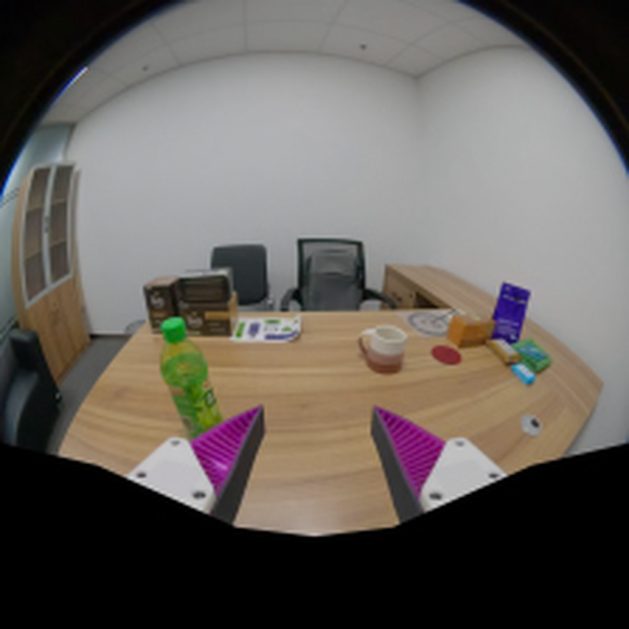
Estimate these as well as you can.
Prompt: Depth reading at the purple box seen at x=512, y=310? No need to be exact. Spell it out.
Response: fifty-eight centimetres

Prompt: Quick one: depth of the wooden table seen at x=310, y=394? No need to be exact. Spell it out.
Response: forty-five centimetres

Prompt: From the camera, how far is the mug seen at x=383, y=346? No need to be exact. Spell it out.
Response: forty-eight centimetres

